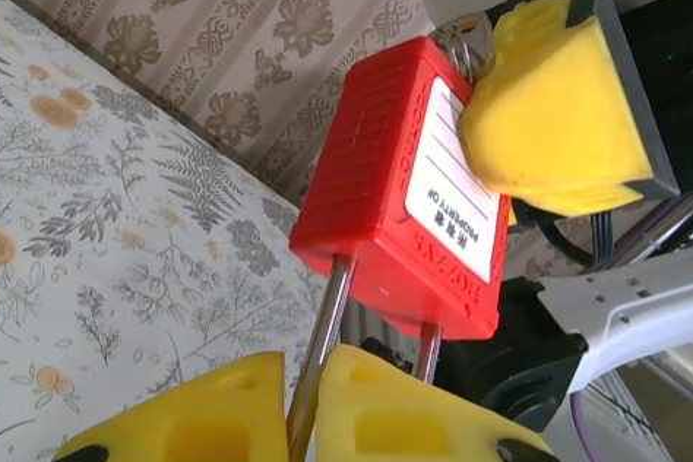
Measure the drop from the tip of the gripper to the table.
The tool tip's height over the table is 194 millimetres.

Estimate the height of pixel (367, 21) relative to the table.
Relative to the table, the height of pixel (367, 21) is 200 millimetres.

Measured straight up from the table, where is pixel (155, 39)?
Measured up from the table, pixel (155, 39) is at 40 millimetres.

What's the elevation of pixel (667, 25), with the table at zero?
Measured up from the table, pixel (667, 25) is at 287 millimetres.

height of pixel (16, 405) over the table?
Pixel (16, 405) is 0 millimetres above the table.

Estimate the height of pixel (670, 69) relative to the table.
Pixel (670, 69) is 278 millimetres above the table.

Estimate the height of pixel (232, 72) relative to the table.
Pixel (232, 72) is 63 millimetres above the table.

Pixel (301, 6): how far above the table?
Pixel (301, 6) is 168 millimetres above the table.

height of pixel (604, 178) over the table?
Relative to the table, the height of pixel (604, 178) is 247 millimetres.

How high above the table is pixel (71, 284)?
Pixel (71, 284) is 0 millimetres above the table.

